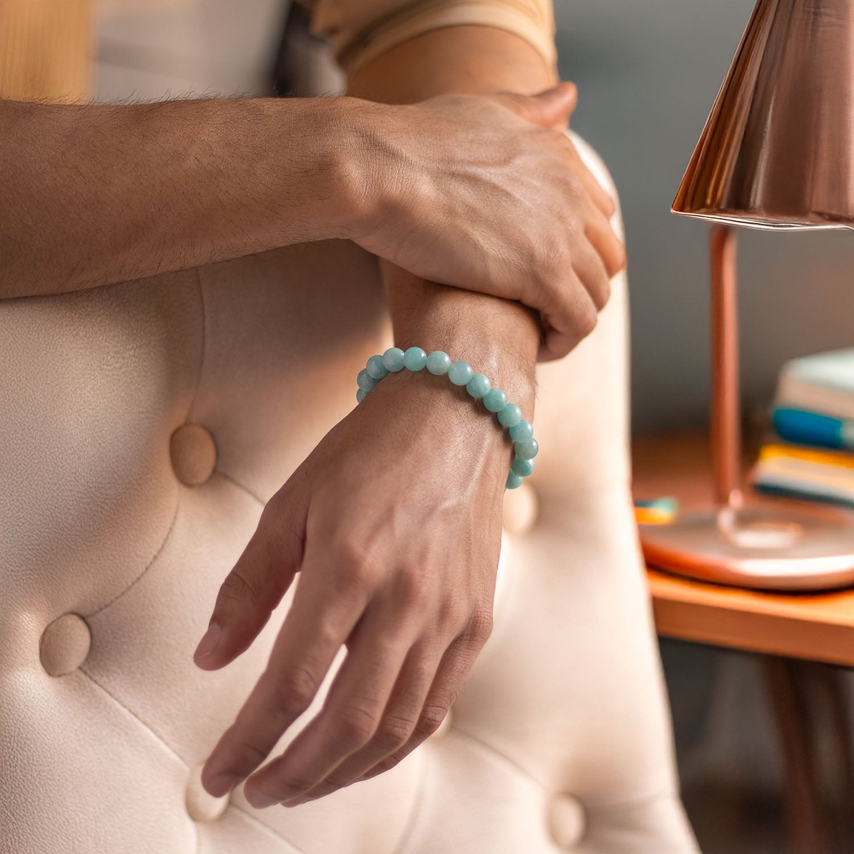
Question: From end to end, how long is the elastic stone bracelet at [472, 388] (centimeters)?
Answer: 6.6 cm.

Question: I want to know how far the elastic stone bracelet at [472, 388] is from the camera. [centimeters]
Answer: 46.9 cm.

